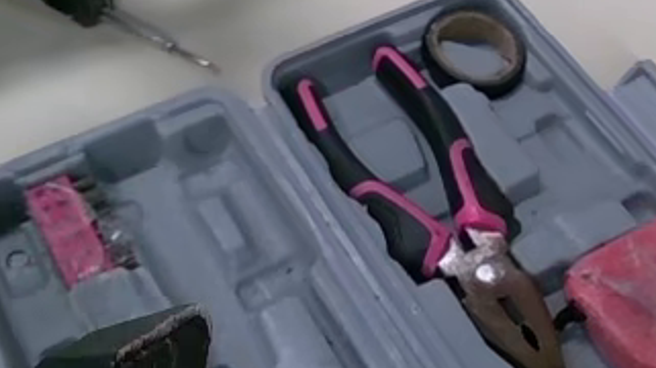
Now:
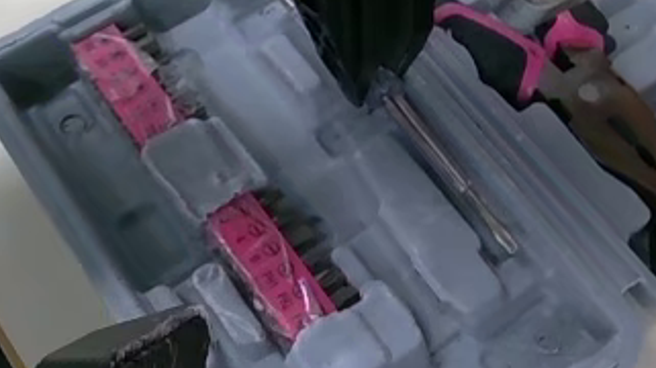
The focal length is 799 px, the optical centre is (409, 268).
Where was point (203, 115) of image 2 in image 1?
[131, 265]
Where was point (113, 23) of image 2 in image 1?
[65, 175]
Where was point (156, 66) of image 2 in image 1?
[96, 217]
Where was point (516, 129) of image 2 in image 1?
[412, 304]
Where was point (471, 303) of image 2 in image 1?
out of view
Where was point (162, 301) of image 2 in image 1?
out of view
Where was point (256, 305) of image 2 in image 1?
out of view
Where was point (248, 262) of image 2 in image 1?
out of view
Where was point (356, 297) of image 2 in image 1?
out of view
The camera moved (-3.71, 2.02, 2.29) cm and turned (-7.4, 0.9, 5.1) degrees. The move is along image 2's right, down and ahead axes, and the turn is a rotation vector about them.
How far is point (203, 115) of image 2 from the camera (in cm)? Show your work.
Same point in image 1: (131, 265)
Lens distortion: small
Without the rotation = (131, 265) rotated by (7.4, -0.9, -5.1) degrees = (111, 187)
Parallax in x = 111 - 203 = -92 px
Pixels from centre = 111 - 409 = -298 px
Depth = (focal length · move right - pixels from centre · move ahead) / parallax = (799 · (-3.71) - (-298) · 2.29) / (-92) = (-2964.29 - (-682.42)) / (-92) = -2281.87 / (-92) = 24.8 cm
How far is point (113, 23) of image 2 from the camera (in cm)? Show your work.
Same point in image 1: (65, 175)
Lens distortion: small
Without the rotation = (65, 175) rotated by (7.4, -0.9, -5.1) degrees = (31, 100)
Parallax in x = 31 - 113 = -82 px
Pixels from centre = 31 - 409 = -378 px
Depth = (focal length · move right - pixels from centre · move ahead) / parallax = (799 · (-3.71) - (-378) · 2.29) / (-82) = (-2964.29 - (-865.62)) / (-82) = -2098.67 / (-82) = 25.6 cm
